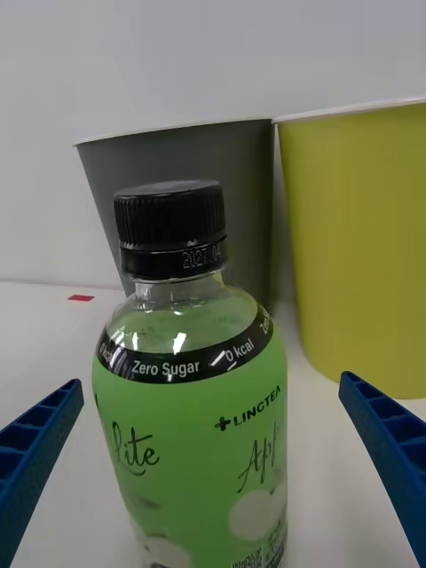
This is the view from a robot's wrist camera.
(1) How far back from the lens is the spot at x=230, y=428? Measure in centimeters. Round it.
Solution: 9 cm
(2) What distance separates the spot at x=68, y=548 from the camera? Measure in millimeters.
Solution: 207 mm
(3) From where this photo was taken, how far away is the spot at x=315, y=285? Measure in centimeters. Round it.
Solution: 30 cm
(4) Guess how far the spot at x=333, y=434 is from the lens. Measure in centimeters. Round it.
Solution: 27 cm
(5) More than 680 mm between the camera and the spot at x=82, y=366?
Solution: No
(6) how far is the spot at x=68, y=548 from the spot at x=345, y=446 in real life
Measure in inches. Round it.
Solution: 8 in
